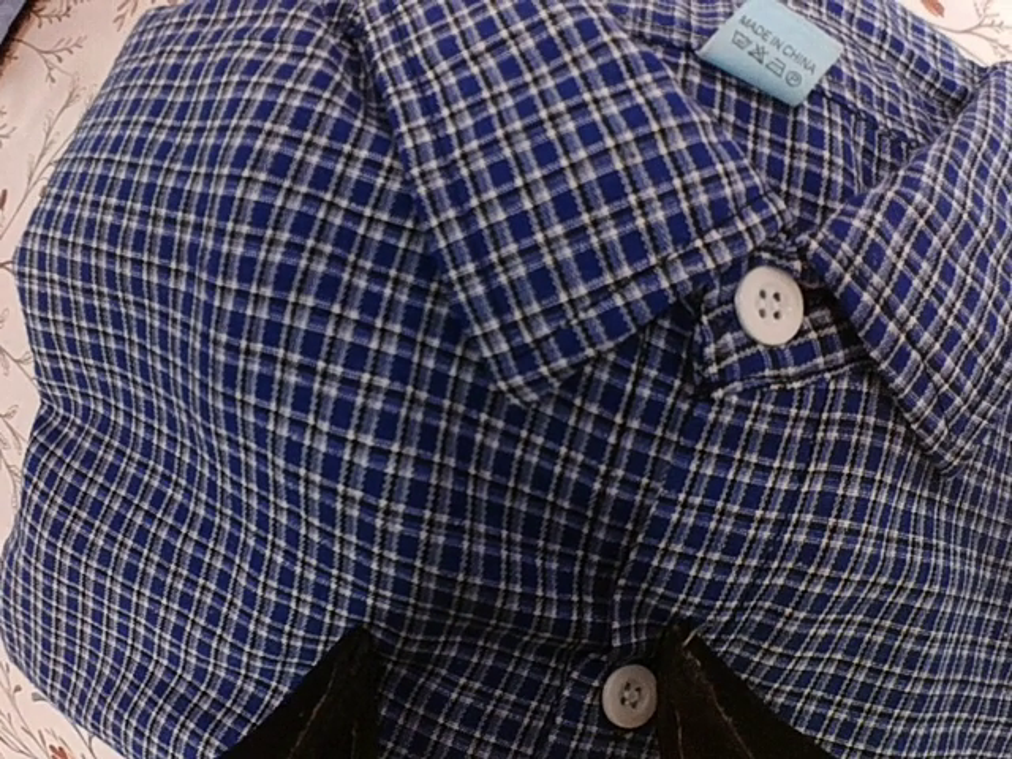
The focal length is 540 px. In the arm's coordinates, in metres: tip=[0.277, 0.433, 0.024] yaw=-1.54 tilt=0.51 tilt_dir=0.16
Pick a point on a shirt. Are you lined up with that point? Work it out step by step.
Shirt: pixel (381, 272)
Going straight down, the gripper lands at: (516, 652)
Error right in the picture ≈ -0.019 m
Error up in the picture ≈ 0.069 m
Picture right, in the arm's axes = (cos(yaw), sin(yaw)) = (cos(-1.54), sin(-1.54)) = (0.031, -1.000)
Picture up, in the arm's axes = (-sin(yaw), cos(yaw)) = (1.000, 0.031)
Move = error right × picture right + error up × picture up = -0.019 × (0.031, -1.000) + 0.069 × (1.000, 0.031) = (0.068, 0.021) m
New position = tip + move = (0.277, 0.433) + (0.068, 0.021) = (0.345, 0.454) m
Distance to move = √(0.068² + 0.021²) = 0.071 m
Lined up (within 0.02 m)? 0.071 ≥ 0.02, so no
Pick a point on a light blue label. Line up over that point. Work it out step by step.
Light blue label: pixel (767, 46)
Going straight down, the gripper lands at: (516, 652)
Error right in the picture ≈ 0.048 m
Error up in the picture ≈ 0.107 m
Picture right, in the arm's axes = (cos(yaw), sin(yaw)) = (cos(-1.54), sin(-1.54)) = (0.031, -1.000)
Picture up, in the arm's axes = (-sin(yaw), cos(yaw)) = (1.000, 0.031)
Move = error right × picture right + error up × picture up = 0.048 × (0.031, -1.000) + 0.107 × (1.000, 0.031) = (0.108, -0.045) m
New position = tip + move = (0.277, 0.433) + (0.108, -0.045) = (0.385, 0.388) m
Distance to move = √(0.108² + (-0.045)²) = 0.117 m
Already lined up (within 0.02 m)? 0.117 ≥ 0.02, so no
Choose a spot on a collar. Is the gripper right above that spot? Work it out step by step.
Collar: pixel (585, 196)
Going straight down, the gripper lands at: (516, 652)
Error right in the picture ≈ 0.013 m
Error up in the picture ≈ 0.077 m
Picture right, in the arm's axes = (cos(yaw), sin(yaw)) = (cos(-1.54), sin(-1.54)) = (0.031, -1.000)
Picture up, in the arm's axes = (-sin(yaw), cos(yaw)) = (1.000, 0.031)
Move = error right × picture right + error up × picture up = 0.013 × (0.031, -1.000) + 0.077 × (1.000, 0.031) = (0.077, -0.011) m
New position = tip + move = (0.277, 0.433) + (0.077, -0.011) = (0.354, 0.422) m
Distance to move = √(0.077² + (-0.011)²) = 0.078 m
Lined up (within 0.02 m)? 0.078 ≥ 0.02, so no
